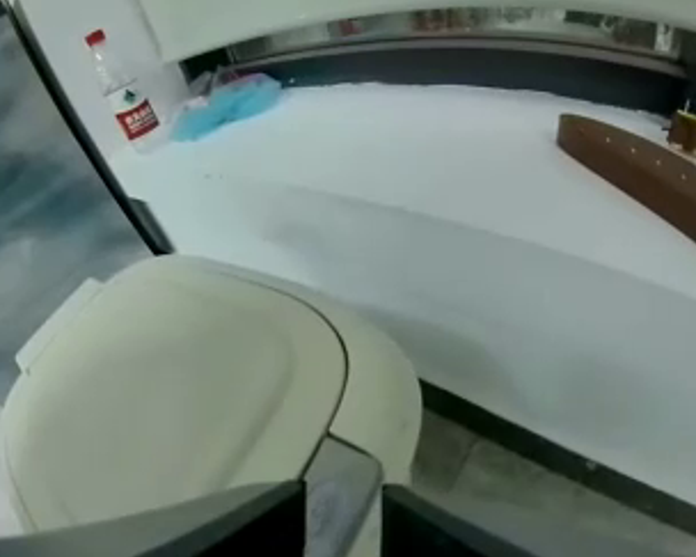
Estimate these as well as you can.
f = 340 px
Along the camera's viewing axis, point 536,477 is 0.410 m out.
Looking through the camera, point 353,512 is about 0.113 m away.
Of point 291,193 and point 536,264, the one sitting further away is point 291,193.
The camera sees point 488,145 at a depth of 0.296 m.
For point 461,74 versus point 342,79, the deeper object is point 342,79.
